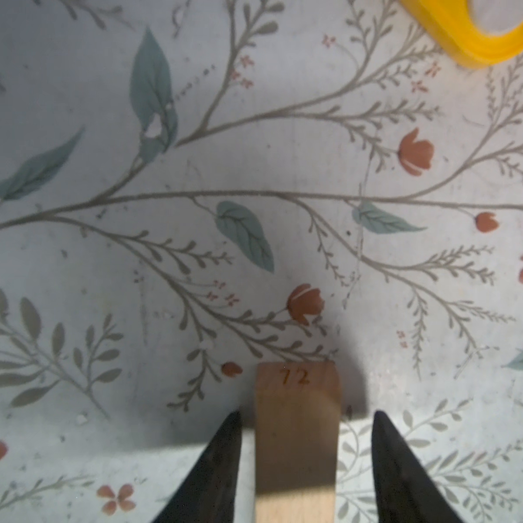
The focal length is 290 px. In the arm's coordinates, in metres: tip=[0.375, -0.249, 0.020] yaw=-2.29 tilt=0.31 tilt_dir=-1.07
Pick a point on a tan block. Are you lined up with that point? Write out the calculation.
Tan block: pixel (297, 435)
Spot straight below the gripper: (303, 432)
Error right in the image ≈ -0.003 m
Error up in the image ≈ 0.007 m
Image right, in the arm's axes = (cos(yaw), sin(yaw)) = (cos(-2.29), sin(-2.29)) = (-0.659, -0.752)
Image up, in the arm's axes = (-sin(yaw), cos(yaw)) = (0.752, -0.659)
Move = error right * image right + error up * image up = -0.003 * (-0.659, -0.752) + 0.007 * (0.752, -0.659) = (0.007, -0.002) m
Target = tip + move = (0.375, -0.249) + (0.007, -0.002) = (0.382, -0.251) m
Distance to move = sqrt(0.007^2 + (-0.002)^2) = 0.007 m
Lined up (within 0.02 m)? 0.007 < 0.02, so yes
